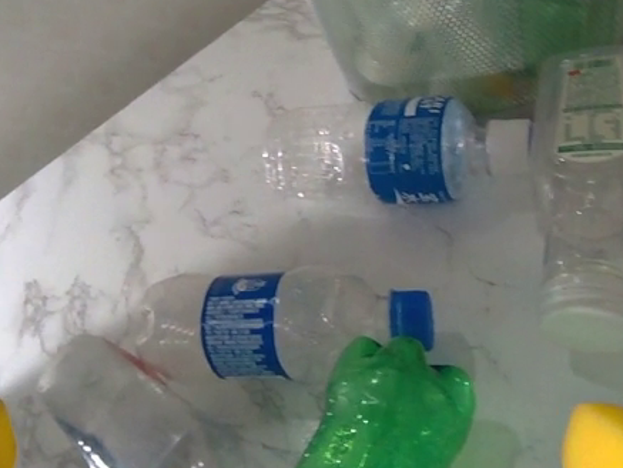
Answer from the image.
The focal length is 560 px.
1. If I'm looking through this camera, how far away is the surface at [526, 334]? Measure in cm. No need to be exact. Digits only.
28
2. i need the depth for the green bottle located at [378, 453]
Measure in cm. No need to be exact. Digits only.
21
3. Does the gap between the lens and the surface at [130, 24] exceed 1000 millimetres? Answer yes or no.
no
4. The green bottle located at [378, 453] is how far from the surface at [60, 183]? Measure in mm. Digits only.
447
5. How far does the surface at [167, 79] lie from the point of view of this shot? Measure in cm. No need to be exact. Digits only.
60
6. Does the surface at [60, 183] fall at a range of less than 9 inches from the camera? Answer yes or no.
no
